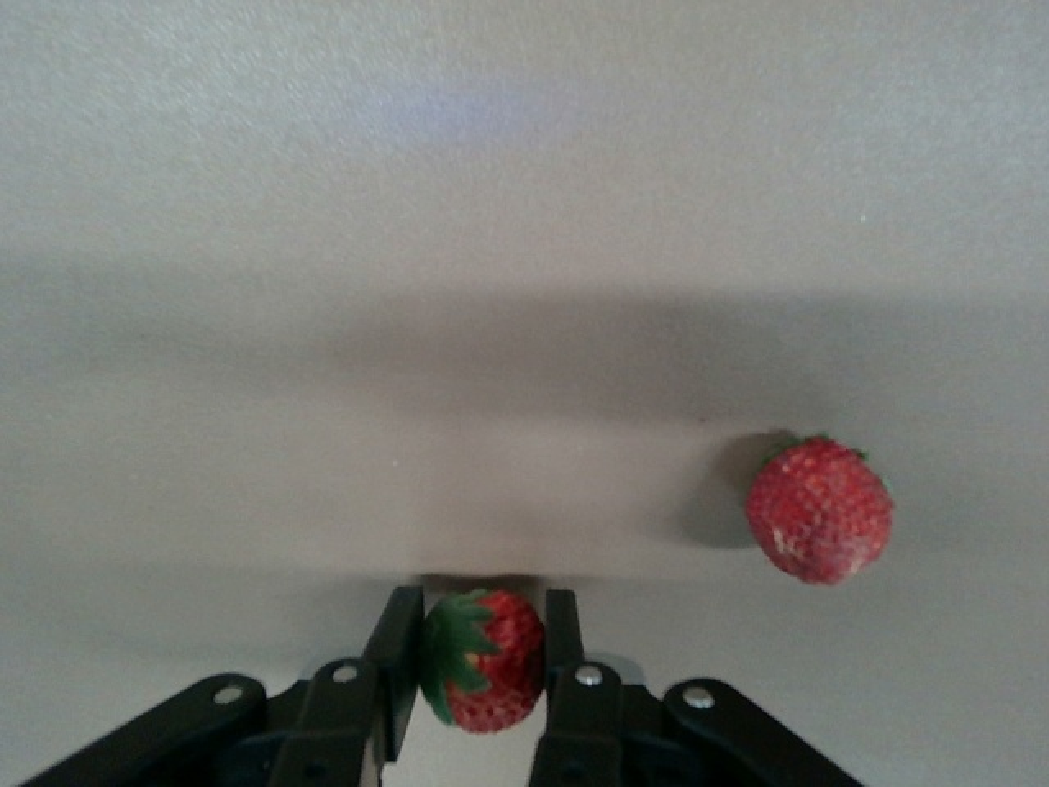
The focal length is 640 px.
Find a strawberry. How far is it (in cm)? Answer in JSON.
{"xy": [817, 504], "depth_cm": 13.2}
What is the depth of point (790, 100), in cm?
13.4
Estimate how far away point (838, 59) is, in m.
0.132
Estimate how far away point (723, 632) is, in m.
0.170
